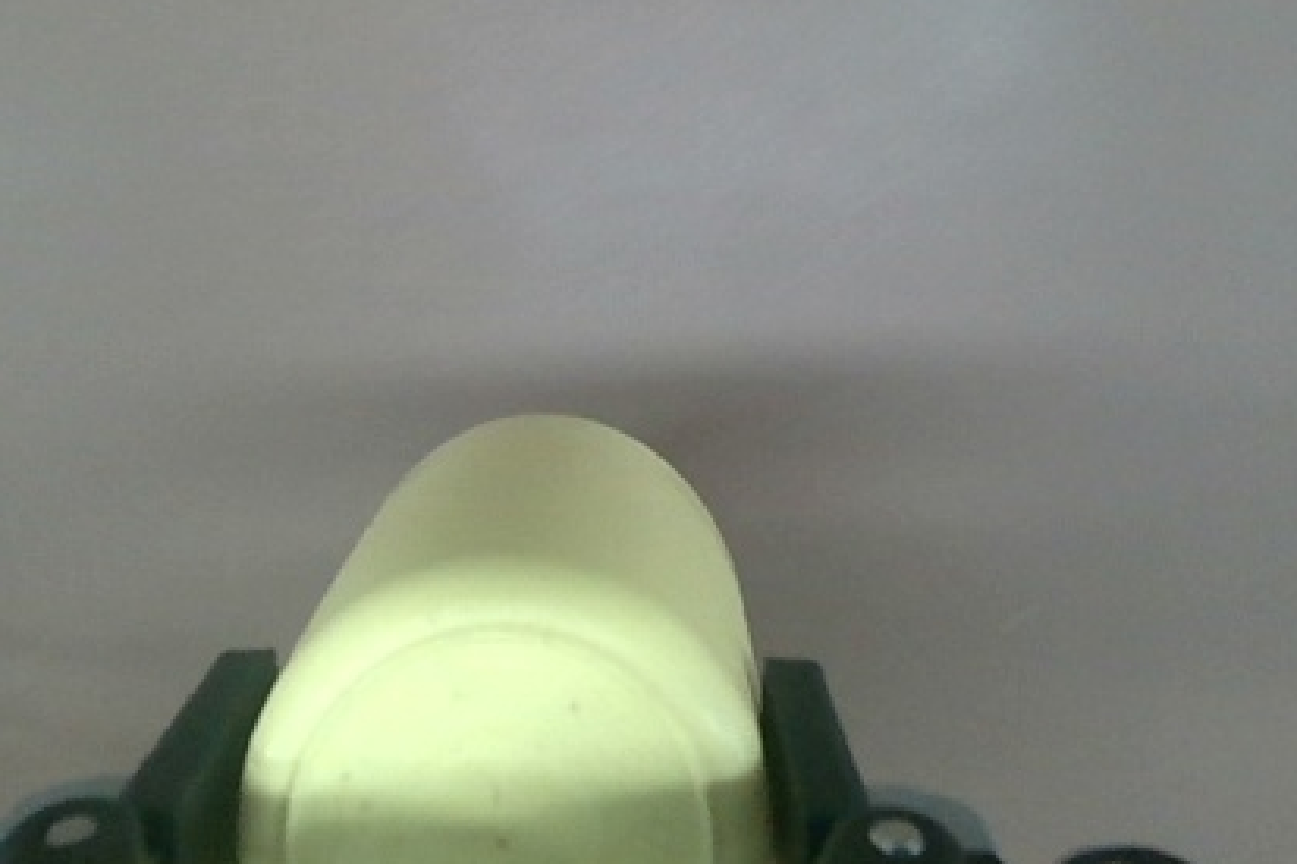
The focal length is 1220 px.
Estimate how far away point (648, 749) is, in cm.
12.1
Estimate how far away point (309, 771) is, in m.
0.122
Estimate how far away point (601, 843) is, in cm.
12.1
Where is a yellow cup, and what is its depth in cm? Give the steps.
Pixel: (507, 793)
Endpoints: (262, 717), (755, 717)
Size in pixels = 755 - 262 = 493 px
Actual size ≈ 5.1 cm
Depth = focal length · actual size / size in pixels = 1220 · 5.1 / 493 = 12.6 cm
